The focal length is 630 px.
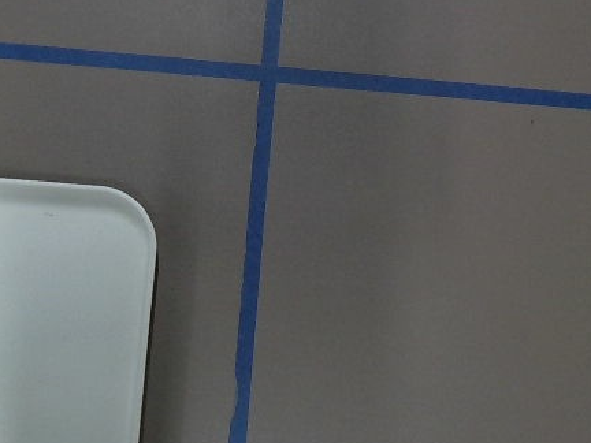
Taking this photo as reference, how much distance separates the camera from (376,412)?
370mm

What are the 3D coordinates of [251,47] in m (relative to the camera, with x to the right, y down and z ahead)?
(-0.027, -0.107, 0.386)

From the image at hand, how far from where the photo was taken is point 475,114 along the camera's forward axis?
0.391m

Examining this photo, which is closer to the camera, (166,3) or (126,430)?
(126,430)

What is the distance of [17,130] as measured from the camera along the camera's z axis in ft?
1.224

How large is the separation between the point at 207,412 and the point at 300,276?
0.311 ft

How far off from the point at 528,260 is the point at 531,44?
0.135 m

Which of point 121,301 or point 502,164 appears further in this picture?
point 502,164

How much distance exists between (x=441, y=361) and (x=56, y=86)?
0.282 meters

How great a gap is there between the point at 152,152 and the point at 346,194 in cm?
11.9

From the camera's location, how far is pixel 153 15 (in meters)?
0.385

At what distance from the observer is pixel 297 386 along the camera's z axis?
36.8cm

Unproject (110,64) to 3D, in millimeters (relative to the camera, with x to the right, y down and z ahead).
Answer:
(-113, -95, 380)

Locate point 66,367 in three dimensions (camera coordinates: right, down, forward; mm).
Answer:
(-131, 84, 358)

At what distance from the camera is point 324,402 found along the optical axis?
0.368m

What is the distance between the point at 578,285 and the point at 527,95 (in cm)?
12.0

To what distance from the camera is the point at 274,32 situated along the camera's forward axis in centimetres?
38.8

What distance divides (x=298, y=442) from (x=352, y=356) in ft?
0.191

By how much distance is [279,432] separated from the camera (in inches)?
14.37

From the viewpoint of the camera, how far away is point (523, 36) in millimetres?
397
